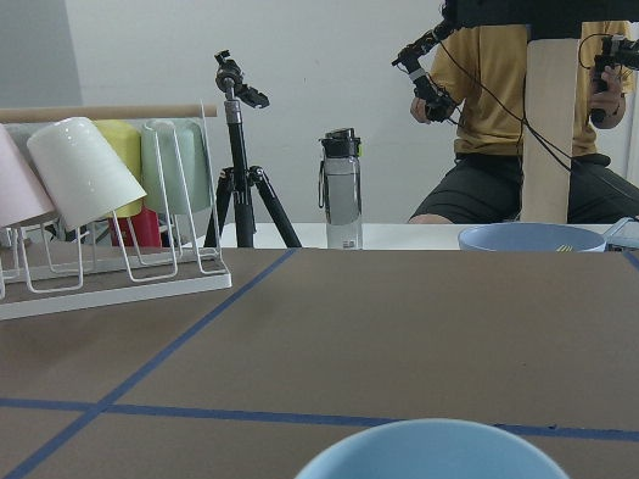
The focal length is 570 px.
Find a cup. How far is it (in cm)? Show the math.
Location: (88, 182)
Edge pixels: (61, 121), (107, 214)
Size in pixels = sqrt((107 - 61)^2 + (214 - 121)^2) = 104 px
Actual size: about 9.0 cm
Depth = focal length * actual size / size in pixels = 570 * 9.0 / 104 = 49.3 cm
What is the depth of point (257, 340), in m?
0.44
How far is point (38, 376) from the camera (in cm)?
38.9
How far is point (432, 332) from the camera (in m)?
0.45
